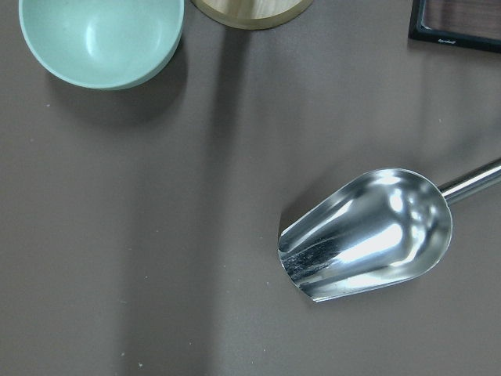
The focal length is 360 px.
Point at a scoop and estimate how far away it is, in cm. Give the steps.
Position in the image: (369, 233)
Endpoints: (380, 169), (408, 279)
Span in pixels = sqrt((408 - 380)**2 + (279 - 169)**2) = 114 px
Actual span ~ 9.9 cm
Depth = focal length * actual span / span in pixels = 360 * 9.9 / 114 = 31.3 cm
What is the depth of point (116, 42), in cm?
34.7
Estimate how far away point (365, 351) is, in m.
0.344
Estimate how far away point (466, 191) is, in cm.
33.7
